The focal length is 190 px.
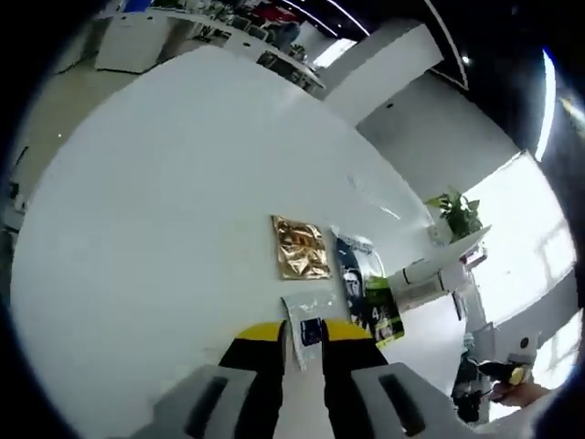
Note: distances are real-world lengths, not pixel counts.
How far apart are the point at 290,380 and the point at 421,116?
3334mm

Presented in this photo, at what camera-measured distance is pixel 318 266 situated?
18.6cm

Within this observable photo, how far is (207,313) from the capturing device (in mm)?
102

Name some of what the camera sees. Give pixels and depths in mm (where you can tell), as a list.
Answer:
- small clear plastic sachet (306, 322)
- white table (155, 229): 102 mm
- gold foil packet (300, 248): 182 mm

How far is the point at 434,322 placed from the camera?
351 millimetres

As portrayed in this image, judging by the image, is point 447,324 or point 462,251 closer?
point 462,251

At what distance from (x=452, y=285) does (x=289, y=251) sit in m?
0.228

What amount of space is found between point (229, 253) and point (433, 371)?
435mm

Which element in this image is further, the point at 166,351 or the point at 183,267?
the point at 183,267

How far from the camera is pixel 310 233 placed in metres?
0.203

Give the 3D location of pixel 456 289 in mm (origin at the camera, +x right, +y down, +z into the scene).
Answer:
(219, 81, 198)

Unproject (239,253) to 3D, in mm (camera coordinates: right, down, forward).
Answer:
(-46, 16, 139)

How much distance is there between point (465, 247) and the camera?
0.184 m

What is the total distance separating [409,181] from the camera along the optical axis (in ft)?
7.633

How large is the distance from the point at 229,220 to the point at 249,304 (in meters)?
0.066

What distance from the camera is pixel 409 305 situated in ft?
0.795

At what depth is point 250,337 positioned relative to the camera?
87 mm

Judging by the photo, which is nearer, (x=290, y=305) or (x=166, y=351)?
(x=166, y=351)
